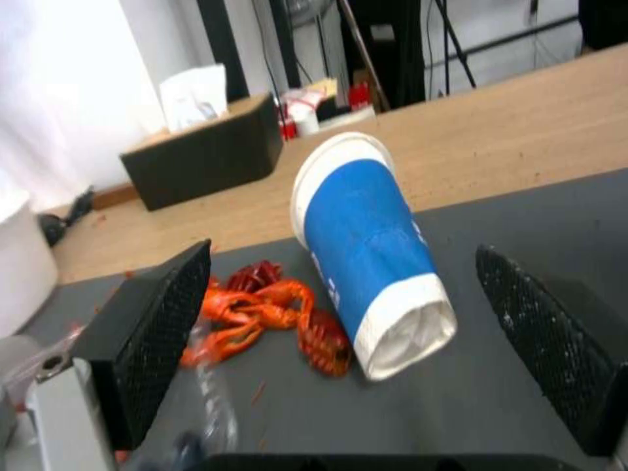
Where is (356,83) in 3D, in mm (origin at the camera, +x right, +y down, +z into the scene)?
(322, -865, 2407)

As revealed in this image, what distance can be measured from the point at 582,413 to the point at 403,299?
0.099 meters

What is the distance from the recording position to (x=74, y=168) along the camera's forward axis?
0.645 m

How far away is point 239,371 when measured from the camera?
0.238m

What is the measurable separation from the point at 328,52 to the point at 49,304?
1.417 m

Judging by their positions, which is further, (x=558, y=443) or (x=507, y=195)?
(x=507, y=195)

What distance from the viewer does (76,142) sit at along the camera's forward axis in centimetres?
60.5

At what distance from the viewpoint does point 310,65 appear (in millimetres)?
1484

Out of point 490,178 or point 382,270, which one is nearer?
point 382,270

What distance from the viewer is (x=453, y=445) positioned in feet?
0.549

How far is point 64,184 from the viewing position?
0.667 m

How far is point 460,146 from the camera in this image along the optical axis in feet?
1.219

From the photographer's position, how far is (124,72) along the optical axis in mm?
528

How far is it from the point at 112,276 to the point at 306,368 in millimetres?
305

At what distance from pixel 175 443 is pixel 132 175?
39.8cm

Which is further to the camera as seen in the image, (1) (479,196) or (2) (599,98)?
(2) (599,98)

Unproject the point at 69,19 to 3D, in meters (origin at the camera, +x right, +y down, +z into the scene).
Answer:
(-0.401, -0.265, 0.515)

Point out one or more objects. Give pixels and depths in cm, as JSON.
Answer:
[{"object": "black tissue box", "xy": [203, 153], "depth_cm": 46.8}, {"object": "blue paper cup", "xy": [370, 256], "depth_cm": 19.2}]
